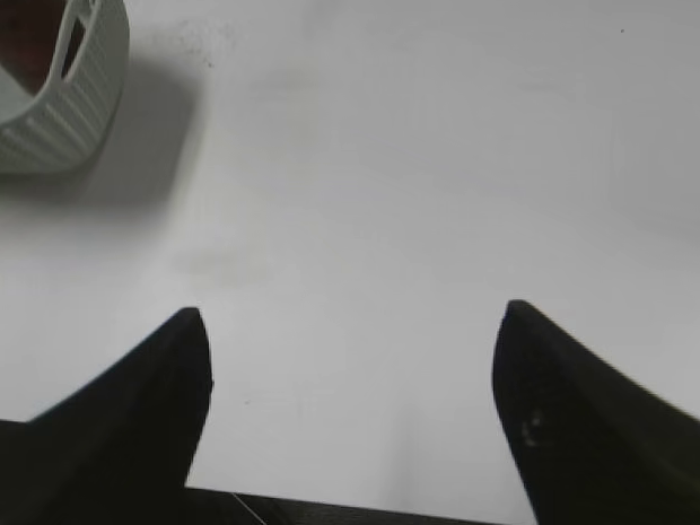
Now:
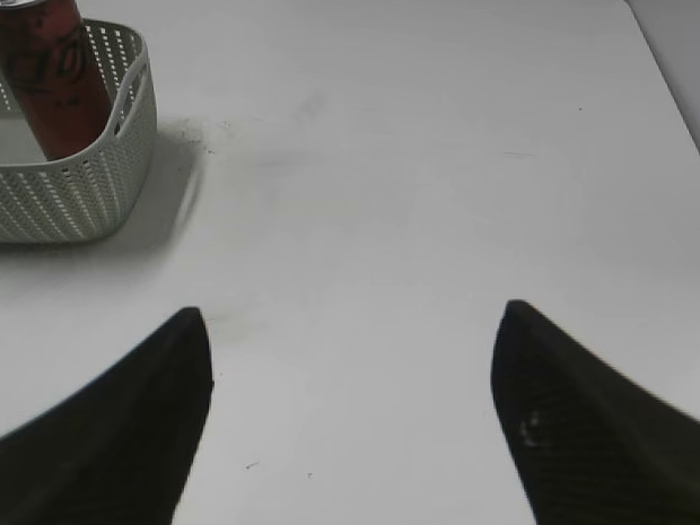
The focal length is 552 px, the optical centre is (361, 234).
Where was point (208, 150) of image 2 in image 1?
[208, 63]
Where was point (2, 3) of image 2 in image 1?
out of view
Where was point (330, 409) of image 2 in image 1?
[321, 359]
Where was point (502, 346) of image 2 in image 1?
on the gripper
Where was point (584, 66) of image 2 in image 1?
out of view
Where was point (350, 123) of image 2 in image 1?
[362, 35]
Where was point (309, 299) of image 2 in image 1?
[308, 248]
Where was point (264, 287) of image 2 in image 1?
[265, 232]
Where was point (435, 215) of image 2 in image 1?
[441, 159]
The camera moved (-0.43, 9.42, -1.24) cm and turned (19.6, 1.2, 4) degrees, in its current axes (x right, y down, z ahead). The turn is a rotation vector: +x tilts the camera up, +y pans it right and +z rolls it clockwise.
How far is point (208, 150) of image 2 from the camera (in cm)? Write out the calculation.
Match in image 1: (208, 63)
Lens distortion: small
With the camera's turn undone = (208, 63) rotated by (-19.6, -1.2, -4) degrees = (197, 267)
Disparity in y = 267 - 150 = 117 px
Pixels from centre = 267 - 234 = 33 px
Depth = (focal length · move down - pixels from centre · move ahead) / disparity = (552 · 9.42 - 33 · (-1.24)) / 117 = (5199.84 - (-40.92)) / 117 = 5240.76 / 117 = 44.8 cm
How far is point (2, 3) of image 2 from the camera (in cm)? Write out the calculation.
Match in image 1: out of view, so can't triangulate
Depth by eye ≈ 28.6 cm
